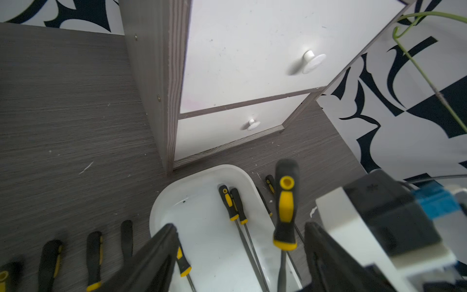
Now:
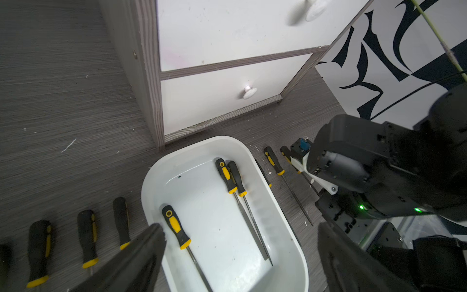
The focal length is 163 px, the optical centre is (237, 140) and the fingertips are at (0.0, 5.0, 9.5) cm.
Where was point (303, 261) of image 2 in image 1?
out of view
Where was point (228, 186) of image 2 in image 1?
[229, 213]
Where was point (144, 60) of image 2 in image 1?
[168, 106]
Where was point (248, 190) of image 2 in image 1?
[249, 218]
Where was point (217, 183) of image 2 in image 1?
[219, 209]
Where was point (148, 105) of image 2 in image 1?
[164, 137]
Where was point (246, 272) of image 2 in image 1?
out of view
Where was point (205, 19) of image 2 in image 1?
[220, 76]
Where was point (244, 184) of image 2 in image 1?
[245, 212]
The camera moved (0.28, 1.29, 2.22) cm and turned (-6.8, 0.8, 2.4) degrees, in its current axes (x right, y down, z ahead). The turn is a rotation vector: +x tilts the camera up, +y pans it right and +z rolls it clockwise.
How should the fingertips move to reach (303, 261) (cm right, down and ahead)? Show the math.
Match in image 1: out of view, so can't triangulate
Depth ≈ 22.7 cm
Right of the camera ≈ 9.2 cm
Down from the camera ≈ 15.7 cm
Offset = (right, down, depth) - fingertips = (9.2, 15.7, 22.7) - (0.0, 5.0, 9.5) = (9.2, 10.7, 13.2) cm
Between the fingers? no
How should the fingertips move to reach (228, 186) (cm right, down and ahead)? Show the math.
Match in image 1: (229, 213)
Lens distortion: small
With the camera's turn undone = (229, 213) rotated by (6.8, -0.8, -2.4) degrees = (230, 191)
Disparity in y = 191 - 186 = 5 px, too small to triangulate
Depth ≈ 28.0 cm
Right of the camera ≈ -1.7 cm
Down from the camera ≈ 7.3 cm
Offset = (right, down, depth) - fingertips = (-1.7, 7.3, 28.0) - (0.0, 5.0, 9.5) = (-1.7, 2.3, 18.5) cm
Between the fingers? no
